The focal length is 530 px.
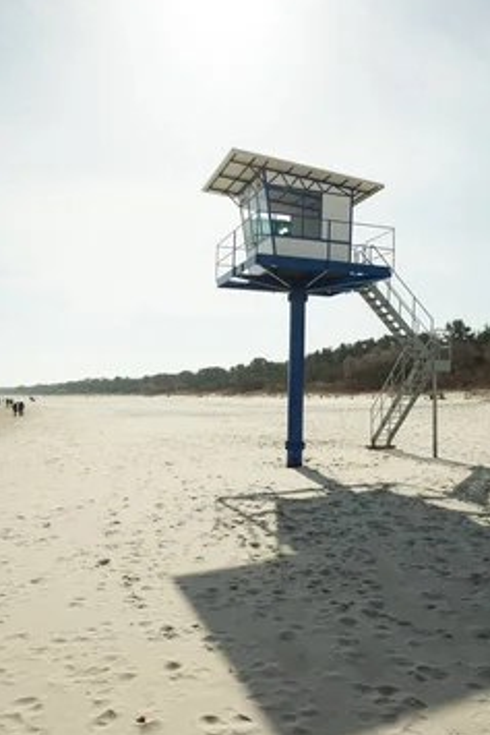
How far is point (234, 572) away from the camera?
327 inches

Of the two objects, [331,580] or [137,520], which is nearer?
[331,580]

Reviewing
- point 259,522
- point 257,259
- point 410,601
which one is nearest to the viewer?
point 410,601

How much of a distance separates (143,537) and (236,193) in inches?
525

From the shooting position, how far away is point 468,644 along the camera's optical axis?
5.96 meters

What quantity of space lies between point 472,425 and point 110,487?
2360cm

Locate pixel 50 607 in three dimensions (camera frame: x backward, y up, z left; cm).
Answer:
(-705, -332, 267)

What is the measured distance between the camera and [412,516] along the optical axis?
11.5 m

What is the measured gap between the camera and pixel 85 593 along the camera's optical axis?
24.6 ft

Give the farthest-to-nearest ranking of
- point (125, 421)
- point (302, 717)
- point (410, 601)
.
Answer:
point (125, 421)
point (410, 601)
point (302, 717)

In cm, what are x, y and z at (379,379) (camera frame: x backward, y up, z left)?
(-7113, -194, -1810)

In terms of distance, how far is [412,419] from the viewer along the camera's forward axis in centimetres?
3565

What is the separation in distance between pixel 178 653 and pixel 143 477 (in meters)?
10.4

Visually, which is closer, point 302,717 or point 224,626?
point 302,717

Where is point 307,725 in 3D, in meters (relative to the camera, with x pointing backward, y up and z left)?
(-4.56, -3.25, -0.56)

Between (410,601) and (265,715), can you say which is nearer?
(265,715)

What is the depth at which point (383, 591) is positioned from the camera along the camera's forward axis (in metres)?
7.50

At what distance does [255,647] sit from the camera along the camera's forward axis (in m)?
6.01

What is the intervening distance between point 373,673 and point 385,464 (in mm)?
13486

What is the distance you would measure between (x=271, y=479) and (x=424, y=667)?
10.5 metres

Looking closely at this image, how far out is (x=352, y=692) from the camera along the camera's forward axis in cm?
503

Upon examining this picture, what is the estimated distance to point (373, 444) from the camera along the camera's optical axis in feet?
73.4

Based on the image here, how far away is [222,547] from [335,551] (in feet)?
6.76
